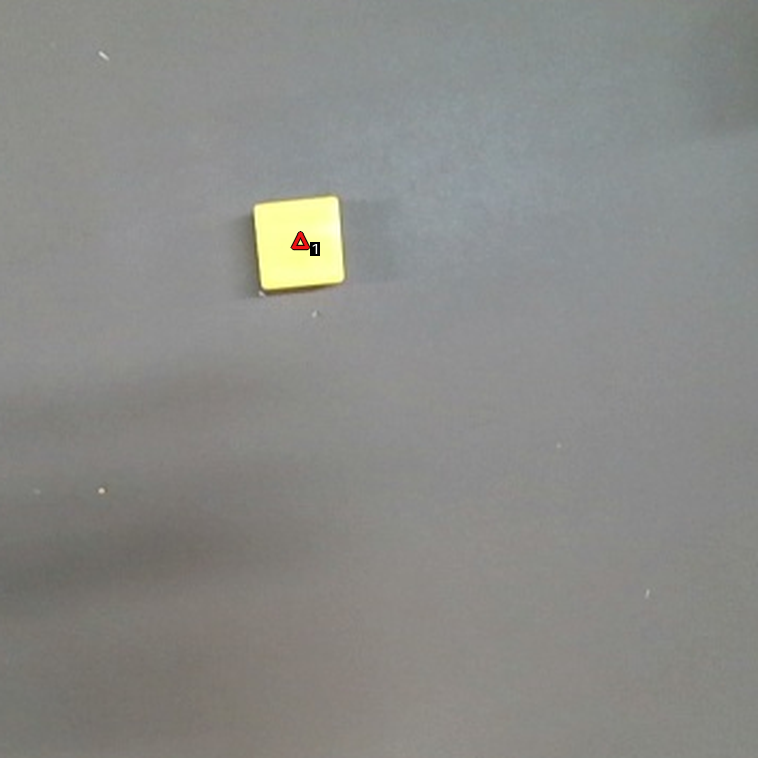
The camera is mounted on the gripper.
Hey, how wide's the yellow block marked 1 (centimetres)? 5.2cm.
